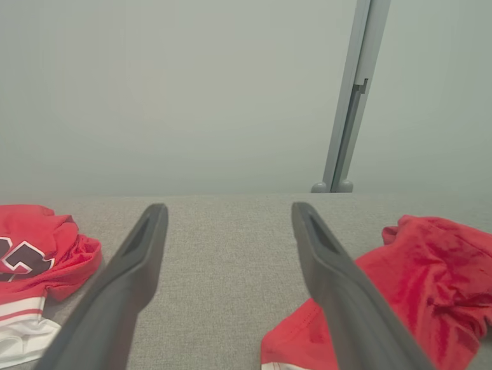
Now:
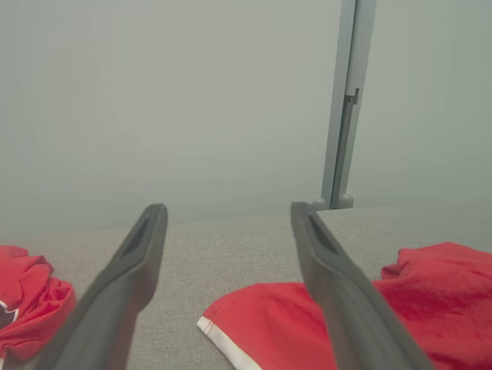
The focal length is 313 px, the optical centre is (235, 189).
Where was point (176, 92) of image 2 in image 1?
[191, 70]
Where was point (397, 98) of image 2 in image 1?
[404, 90]
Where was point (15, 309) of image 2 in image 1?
[51, 258]
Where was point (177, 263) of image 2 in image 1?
[189, 230]
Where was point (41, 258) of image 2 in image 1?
[69, 218]
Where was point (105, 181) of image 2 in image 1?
[119, 153]
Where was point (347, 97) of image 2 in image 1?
[355, 86]
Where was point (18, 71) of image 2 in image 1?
[41, 41]
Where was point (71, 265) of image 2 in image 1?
[94, 226]
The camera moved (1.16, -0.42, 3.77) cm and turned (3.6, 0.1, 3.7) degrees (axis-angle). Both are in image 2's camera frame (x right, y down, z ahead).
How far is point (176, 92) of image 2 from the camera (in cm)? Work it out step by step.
In image 1: (191, 70)
Lens distortion: small
Corrected for the turn = (191, 70) rotated by (-3.6, -0.1, -3.7) degrees = (185, 95)
Shift in x = 185 - 176 = 9 px, too small to triangulate
Estimated depth ≈ 63.6 cm
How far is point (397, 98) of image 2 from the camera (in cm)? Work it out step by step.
In image 1: (404, 90)
Lens distortion: small
Corrected for the turn = (404, 90) rotated by (-3.6, -0.1, -3.7) degrees = (394, 101)
Shift in x = 394 - 397 = -3 px, too small to triangulate
Estimated depth ≈ 71.5 cm
